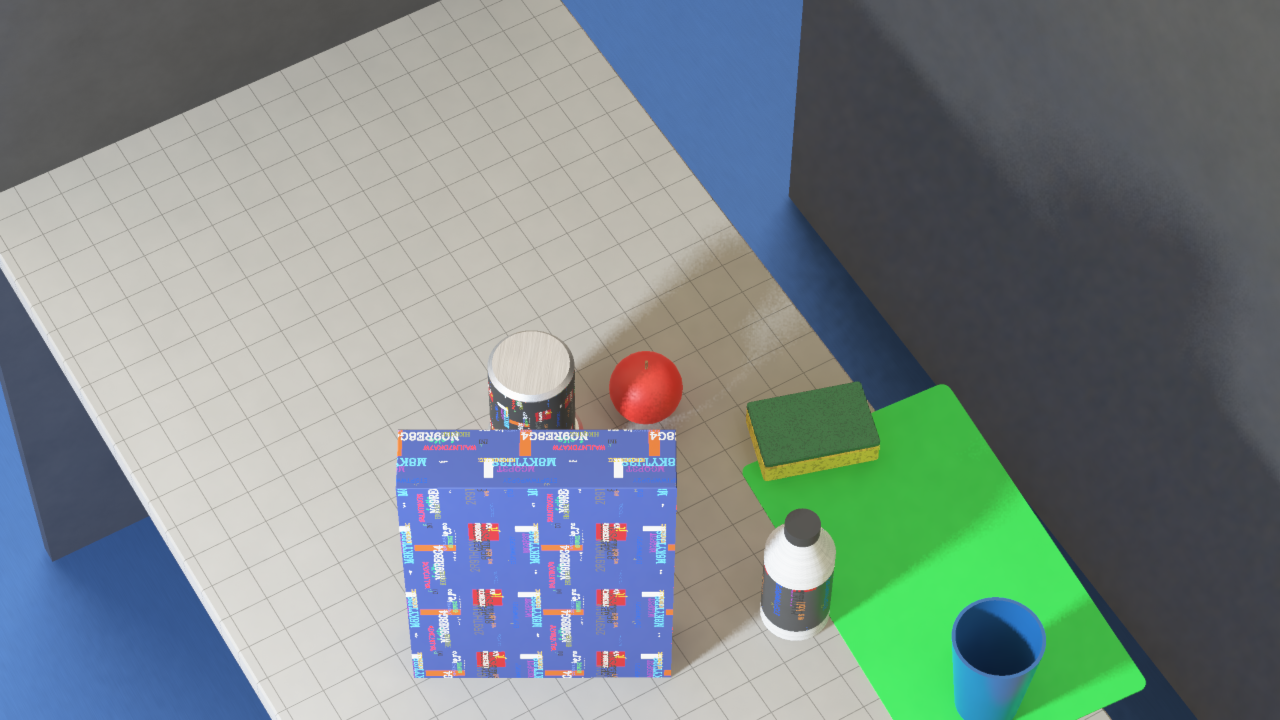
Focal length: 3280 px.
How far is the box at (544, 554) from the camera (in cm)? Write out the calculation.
Actual span ≈ 21.6 cm
Opposite edges: (402, 554), (674, 554)
Apparent span = 674 - 402 = 272 px
Distance from the camera = focal length · actual span / apparent span = 3280 · 21.6 / 272 = 260.5 cm
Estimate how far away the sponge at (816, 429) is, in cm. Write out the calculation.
Actual span ≈ 10.9 cm
Opposite edges: (752, 442), (872, 419)
Apparent span = √((872 - 752)² + (442 - 419)²) = 122 px
Distance from the camera = focal length · actual span / apparent span = 3280 · 10.9 / 122 = 293.0 cm
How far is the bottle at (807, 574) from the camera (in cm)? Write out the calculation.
Actual span ≈ 5.7 cm
Opposite edges: (763, 570), (832, 577)
Apparent span = √((832 - 763)² + (577 - 570)²) = 69 px
Distance from the camera = focal length · actual span / apparent span = 3280 · 5.7 / 69 = 271.0 cm
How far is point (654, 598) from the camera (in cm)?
266.3
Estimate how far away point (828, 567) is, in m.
2.72
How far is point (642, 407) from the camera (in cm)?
287.7
